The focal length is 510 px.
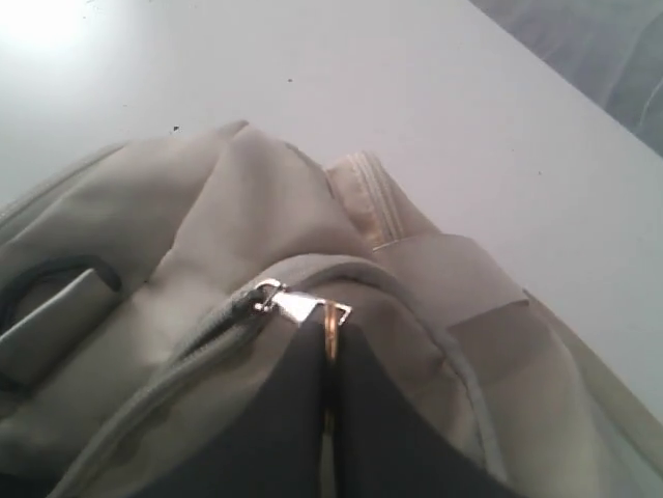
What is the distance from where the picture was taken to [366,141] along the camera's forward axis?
1.269 feet

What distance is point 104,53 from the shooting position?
45.5cm

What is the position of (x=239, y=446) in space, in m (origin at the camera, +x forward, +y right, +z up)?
(0.069, -0.012, -0.029)

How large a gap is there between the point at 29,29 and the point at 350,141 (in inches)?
13.06

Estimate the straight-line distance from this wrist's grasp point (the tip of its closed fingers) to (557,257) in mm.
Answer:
257

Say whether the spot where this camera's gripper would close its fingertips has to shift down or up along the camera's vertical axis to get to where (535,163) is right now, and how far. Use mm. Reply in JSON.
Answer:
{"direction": "up", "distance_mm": 77}

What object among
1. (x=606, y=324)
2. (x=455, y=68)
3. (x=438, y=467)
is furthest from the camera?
(x=455, y=68)

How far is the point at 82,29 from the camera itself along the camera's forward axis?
472 mm

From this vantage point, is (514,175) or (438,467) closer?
(438,467)

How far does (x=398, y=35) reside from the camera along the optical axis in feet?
1.417

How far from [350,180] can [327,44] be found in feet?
0.832

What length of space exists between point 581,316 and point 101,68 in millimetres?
422

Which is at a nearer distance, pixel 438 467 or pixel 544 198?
pixel 438 467

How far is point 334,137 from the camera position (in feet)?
1.283

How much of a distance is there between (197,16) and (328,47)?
0.425ft

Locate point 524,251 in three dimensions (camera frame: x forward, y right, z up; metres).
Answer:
(0.335, 0.127, -0.015)

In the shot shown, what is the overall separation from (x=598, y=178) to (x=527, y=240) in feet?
0.228

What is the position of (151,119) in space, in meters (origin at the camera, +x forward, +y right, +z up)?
(0.416, -0.144, 0.087)

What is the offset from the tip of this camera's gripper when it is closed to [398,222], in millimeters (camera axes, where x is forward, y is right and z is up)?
(92, 29, 34)

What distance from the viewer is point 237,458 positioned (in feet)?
0.216

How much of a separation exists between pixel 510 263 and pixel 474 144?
3.74 inches

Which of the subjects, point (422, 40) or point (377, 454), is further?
point (422, 40)

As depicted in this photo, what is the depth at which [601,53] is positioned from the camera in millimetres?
415

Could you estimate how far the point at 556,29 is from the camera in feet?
1.415

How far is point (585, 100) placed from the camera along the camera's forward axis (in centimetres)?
38.6

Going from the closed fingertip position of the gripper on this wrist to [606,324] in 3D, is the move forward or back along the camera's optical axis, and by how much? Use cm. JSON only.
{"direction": "forward", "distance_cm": 18.9}

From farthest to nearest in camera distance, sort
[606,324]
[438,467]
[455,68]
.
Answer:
[455,68] → [606,324] → [438,467]
